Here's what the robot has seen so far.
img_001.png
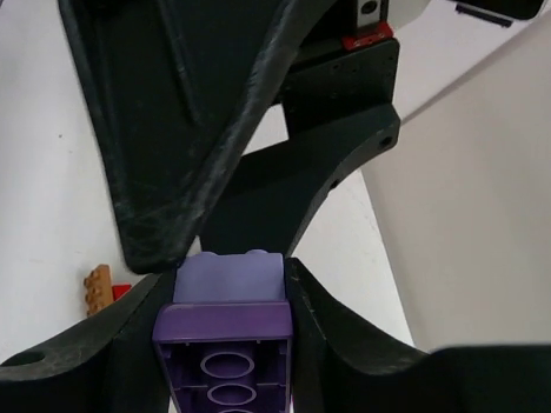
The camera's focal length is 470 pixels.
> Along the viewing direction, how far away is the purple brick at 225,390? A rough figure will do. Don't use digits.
thirteen centimetres
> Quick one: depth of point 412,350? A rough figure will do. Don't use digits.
eight centimetres
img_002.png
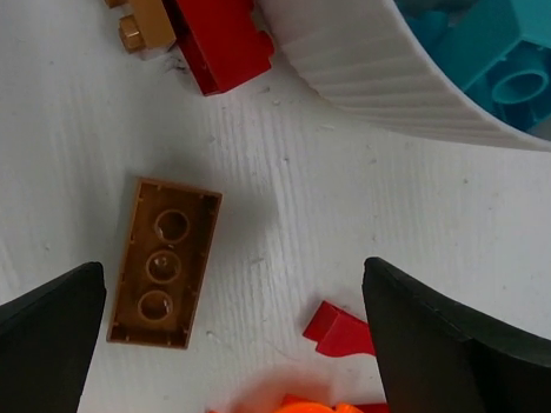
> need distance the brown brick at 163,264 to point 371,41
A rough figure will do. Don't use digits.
eleven centimetres
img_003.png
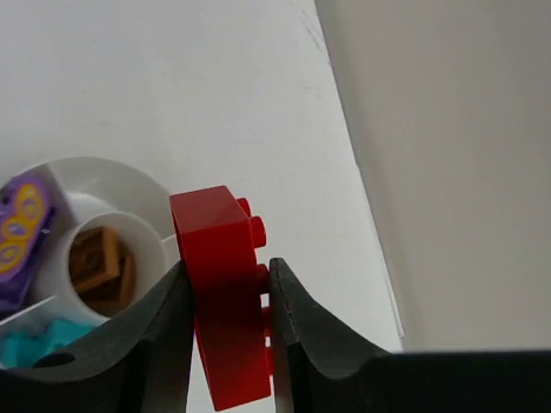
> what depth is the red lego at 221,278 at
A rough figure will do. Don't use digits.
thirteen centimetres
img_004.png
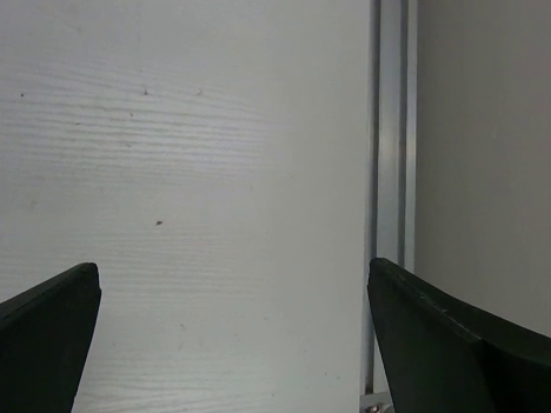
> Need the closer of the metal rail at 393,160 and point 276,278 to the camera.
point 276,278
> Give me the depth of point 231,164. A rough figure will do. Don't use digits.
thirty-three centimetres
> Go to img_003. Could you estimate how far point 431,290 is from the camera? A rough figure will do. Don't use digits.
sixty-one centimetres
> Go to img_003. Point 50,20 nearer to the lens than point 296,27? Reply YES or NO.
YES
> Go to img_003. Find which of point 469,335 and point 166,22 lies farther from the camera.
point 469,335
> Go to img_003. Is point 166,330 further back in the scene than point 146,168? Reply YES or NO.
NO
